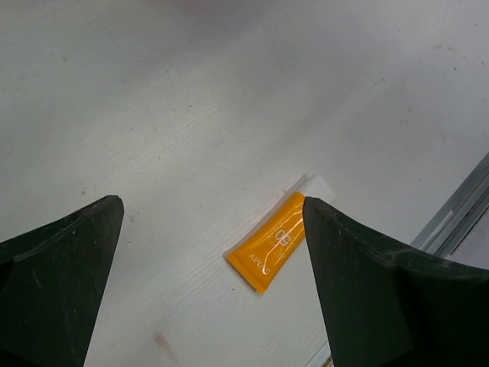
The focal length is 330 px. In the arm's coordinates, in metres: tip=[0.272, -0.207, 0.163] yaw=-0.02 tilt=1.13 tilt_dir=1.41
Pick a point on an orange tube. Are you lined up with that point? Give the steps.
Orange tube: pixel (260, 257)
Spot straight below the gripper: (168, 222)
Offset right in the image ~ 0.080 m
Offset up in the image ~ -0.029 m
Image right, in the arm's axes = (cos(yaw), sin(yaw)) = (cos(-0.02), sin(-0.02)) = (1.000, -0.020)
Image up, in the arm's axes = (-sin(yaw), cos(yaw)) = (0.020, 1.000)
Move = offset right * image right + offset up * image up = 0.080 * (1.000, -0.020) + (-0.029) * (0.020, 1.000) = (0.079, -0.031) m
New position = tip + move = (0.272, -0.207) + (0.079, -0.031) = (0.351, -0.238) m
Distance to move = sqrt(0.079**2 + (-0.031)**2) = 0.085 m
Lined up (within 0.02 m)? 0.085 >= 0.02, so no
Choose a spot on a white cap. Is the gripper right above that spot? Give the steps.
White cap: pixel (315, 187)
Spot straight below the gripper: (168, 222)
Offset right in the image ~ 0.136 m
Offset up in the image ~ 0.036 m
Image right, in the arm's axes = (cos(yaw), sin(yaw)) = (cos(-0.02), sin(-0.02)) = (1.000, -0.020)
Image up, in the arm's axes = (-sin(yaw), cos(yaw)) = (0.020, 1.000)
Move = offset right * image right + offset up * image up = 0.136 * (1.000, -0.020) + 0.036 * (0.020, 1.000) = (0.137, 0.033) m
New position = tip + move = (0.272, -0.207) + (0.137, 0.033) = (0.409, -0.174) m
Distance to move = sqrt(0.137**2 + 0.033**2) = 0.141 m
Lined up (within 0.02 m)? 0.141 >= 0.02, so no
